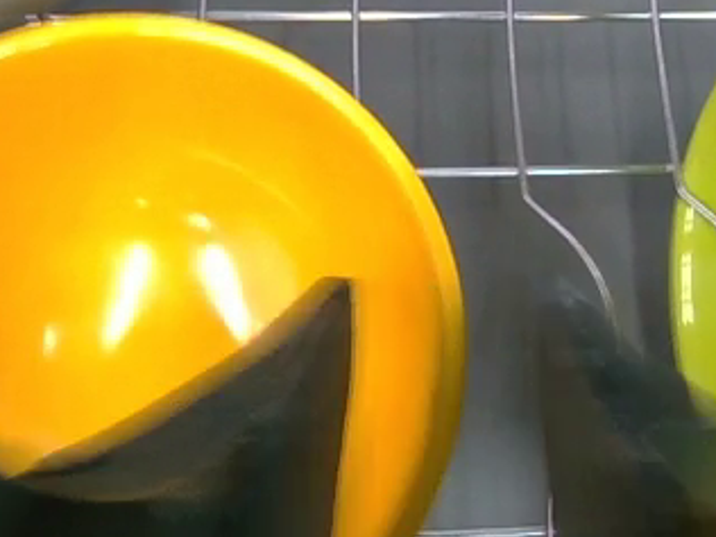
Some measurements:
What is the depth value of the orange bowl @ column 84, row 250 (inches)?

7.0 in

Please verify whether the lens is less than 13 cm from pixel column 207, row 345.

No

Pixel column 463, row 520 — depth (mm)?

238 mm

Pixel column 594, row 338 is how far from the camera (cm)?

11.2 cm

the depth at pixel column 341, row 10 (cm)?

26.3 cm

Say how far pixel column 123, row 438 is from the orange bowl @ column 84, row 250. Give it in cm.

9.9 cm

